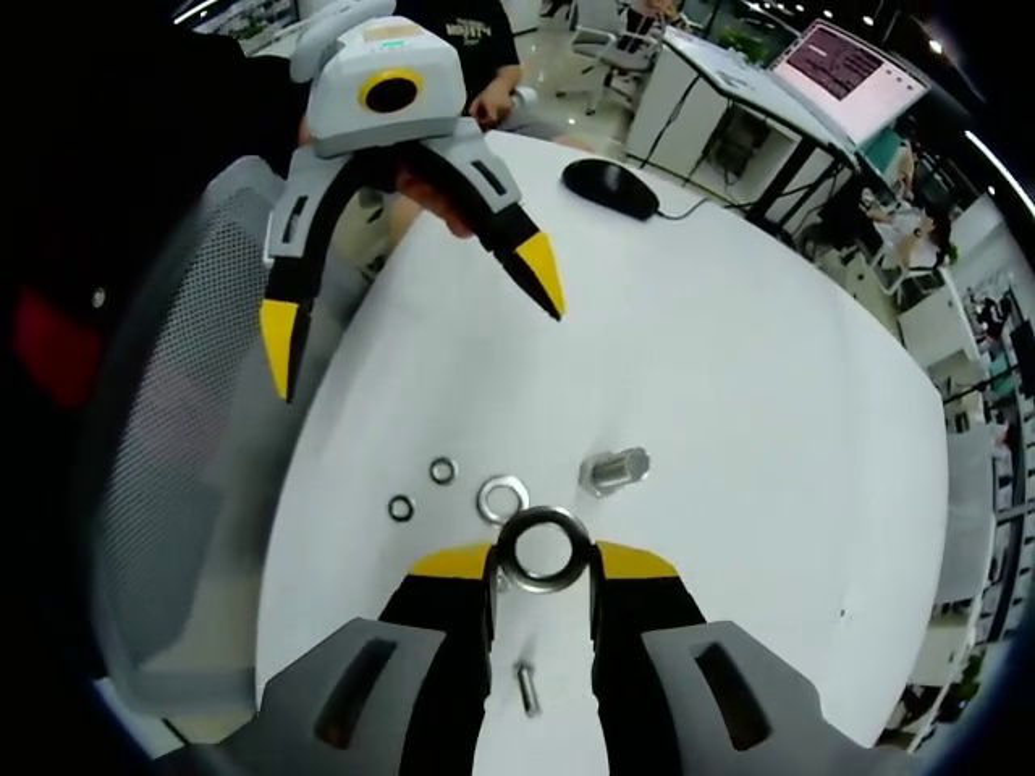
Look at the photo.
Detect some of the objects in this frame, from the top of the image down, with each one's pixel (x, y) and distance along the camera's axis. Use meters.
- black computer mouse: [610, 185], 0.305 m
- white office desk: [705, 400], 0.265 m
- small silver screw: [604, 474], 0.200 m

